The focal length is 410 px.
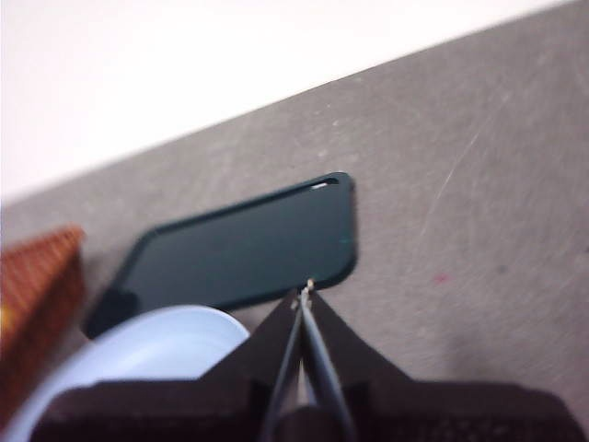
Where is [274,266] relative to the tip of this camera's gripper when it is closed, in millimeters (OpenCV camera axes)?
(-24, 11, 235)

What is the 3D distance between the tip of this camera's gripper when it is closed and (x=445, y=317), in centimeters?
16.6

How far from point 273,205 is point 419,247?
0.580 ft

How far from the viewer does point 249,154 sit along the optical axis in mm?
605

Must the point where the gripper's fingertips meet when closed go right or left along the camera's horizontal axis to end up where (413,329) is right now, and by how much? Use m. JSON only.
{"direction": "right", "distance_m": 0.069}

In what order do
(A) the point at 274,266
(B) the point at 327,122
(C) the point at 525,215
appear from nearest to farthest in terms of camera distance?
(C) the point at 525,215 → (A) the point at 274,266 → (B) the point at 327,122

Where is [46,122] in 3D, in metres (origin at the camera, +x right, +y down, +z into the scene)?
(-0.507, -0.194, 0.828)

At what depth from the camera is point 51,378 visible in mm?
362

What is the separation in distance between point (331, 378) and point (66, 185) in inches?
35.47

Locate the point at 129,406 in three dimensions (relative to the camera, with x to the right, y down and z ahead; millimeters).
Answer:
(-22, 24, 54)

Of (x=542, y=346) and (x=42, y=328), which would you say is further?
(x=42, y=328)

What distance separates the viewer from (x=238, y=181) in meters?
0.538

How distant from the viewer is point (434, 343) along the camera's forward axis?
0.248 metres

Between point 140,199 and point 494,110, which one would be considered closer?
point 494,110

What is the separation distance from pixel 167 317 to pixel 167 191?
31.2 centimetres

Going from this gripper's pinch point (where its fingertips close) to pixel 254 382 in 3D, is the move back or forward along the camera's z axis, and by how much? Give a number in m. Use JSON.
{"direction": "back", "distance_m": 0.060}

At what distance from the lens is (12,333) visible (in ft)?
1.101

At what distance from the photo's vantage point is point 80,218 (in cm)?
65.4

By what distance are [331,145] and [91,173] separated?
56.1cm

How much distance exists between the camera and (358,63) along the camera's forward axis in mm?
720

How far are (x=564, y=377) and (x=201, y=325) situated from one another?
0.784ft

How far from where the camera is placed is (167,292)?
392 millimetres

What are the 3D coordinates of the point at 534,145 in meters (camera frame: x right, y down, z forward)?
(0.203, -0.065, 0.365)

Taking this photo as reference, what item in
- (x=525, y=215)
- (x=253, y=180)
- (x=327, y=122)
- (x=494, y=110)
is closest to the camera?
(x=525, y=215)

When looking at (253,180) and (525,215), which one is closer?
(525,215)

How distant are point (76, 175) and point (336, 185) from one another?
0.676 metres

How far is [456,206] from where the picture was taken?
1.114 feet
